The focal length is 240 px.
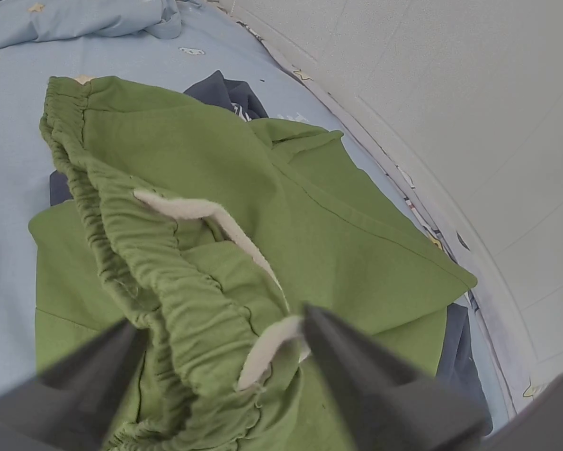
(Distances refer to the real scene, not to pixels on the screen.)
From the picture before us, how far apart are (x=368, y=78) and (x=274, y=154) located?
0.975 ft

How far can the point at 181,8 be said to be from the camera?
518mm

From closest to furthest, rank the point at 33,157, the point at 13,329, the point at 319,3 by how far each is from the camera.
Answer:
the point at 13,329
the point at 33,157
the point at 319,3

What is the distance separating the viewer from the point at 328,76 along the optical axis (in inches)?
17.72

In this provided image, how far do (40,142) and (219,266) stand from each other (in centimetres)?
23.0

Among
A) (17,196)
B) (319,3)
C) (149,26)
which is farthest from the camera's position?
(319,3)

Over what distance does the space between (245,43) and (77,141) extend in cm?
52.6

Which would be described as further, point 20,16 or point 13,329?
point 20,16

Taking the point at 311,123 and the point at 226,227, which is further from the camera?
the point at 311,123

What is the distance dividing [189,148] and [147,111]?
0.143ft

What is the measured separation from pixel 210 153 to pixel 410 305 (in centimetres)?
19.3

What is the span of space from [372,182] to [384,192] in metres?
0.03

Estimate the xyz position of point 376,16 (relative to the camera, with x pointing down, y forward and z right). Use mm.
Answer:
(-337, 324, 184)

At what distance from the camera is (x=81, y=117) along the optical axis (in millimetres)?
114

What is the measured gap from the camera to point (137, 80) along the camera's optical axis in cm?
25.9

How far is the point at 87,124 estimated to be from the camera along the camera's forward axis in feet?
0.39

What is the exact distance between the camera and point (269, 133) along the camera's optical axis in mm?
225

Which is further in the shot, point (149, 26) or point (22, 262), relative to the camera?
point (149, 26)

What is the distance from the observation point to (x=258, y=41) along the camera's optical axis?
49.9cm

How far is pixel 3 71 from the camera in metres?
0.16

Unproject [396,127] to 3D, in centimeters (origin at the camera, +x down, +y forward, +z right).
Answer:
(-14.8, 37.0, 19.1)

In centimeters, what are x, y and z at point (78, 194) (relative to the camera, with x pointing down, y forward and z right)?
(-1.1, 8.1, -8.6)

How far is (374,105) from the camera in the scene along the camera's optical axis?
390 mm
